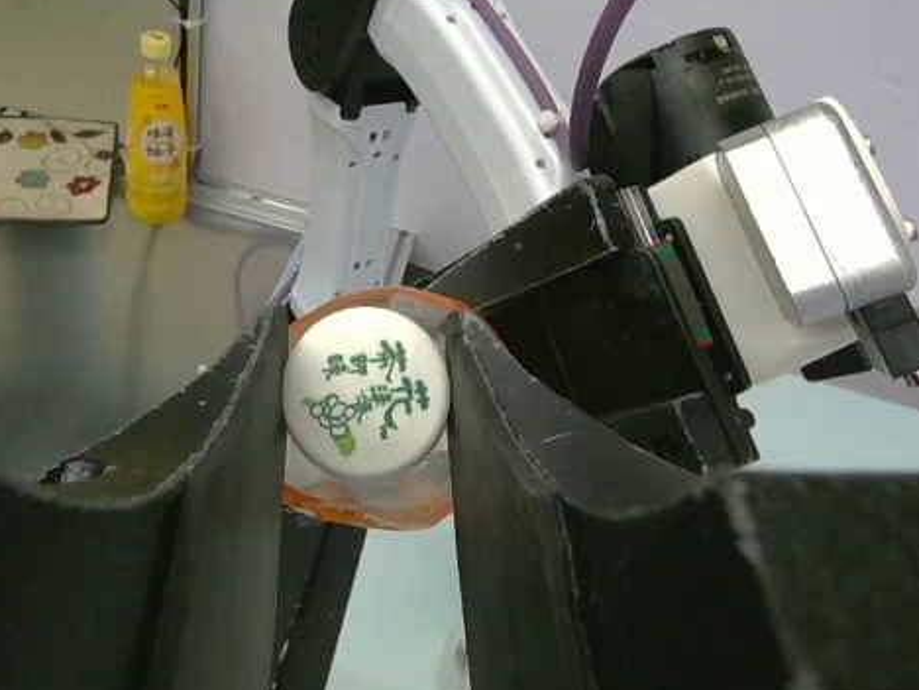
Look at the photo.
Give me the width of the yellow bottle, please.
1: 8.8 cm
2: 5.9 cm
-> 2
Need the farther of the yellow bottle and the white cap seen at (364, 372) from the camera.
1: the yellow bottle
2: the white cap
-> 1
